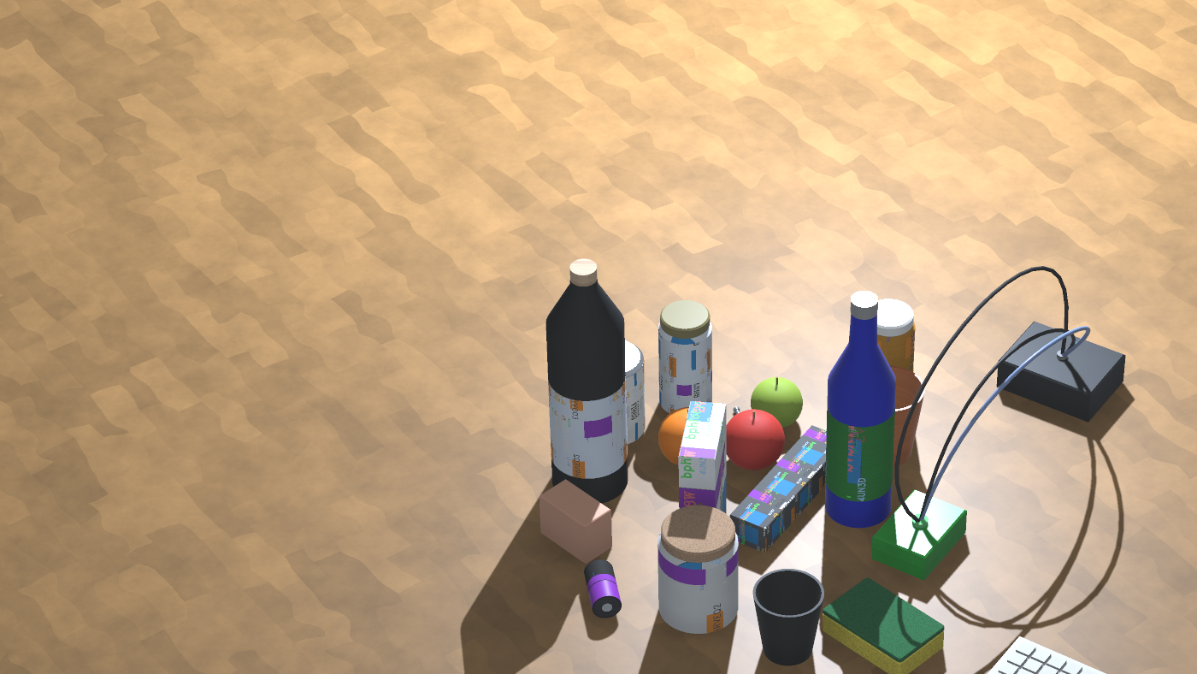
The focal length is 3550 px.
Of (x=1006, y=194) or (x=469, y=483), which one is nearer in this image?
(x=469, y=483)

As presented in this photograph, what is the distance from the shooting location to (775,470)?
4.067m

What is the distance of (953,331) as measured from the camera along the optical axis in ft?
14.162

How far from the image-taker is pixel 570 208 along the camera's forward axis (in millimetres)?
4530

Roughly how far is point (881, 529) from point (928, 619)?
15.1 centimetres

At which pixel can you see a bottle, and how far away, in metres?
[587,387], 3.974 metres

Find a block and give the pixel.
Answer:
[575,521]

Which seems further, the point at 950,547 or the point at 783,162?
the point at 783,162

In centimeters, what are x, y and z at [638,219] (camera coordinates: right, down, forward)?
(5.0, -14.9, 450.9)

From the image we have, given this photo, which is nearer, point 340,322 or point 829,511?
point 829,511

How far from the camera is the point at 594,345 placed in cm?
393.8

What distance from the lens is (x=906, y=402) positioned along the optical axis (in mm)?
4129

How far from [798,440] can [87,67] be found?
1.255 meters

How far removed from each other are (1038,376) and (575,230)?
2.150 ft

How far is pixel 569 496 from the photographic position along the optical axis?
400.7 centimetres

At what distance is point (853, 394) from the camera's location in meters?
3.925

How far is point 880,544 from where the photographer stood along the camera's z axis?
156.53 inches

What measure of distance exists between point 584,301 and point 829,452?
332 millimetres

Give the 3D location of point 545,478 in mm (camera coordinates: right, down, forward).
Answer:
(-61, 164, 4121)
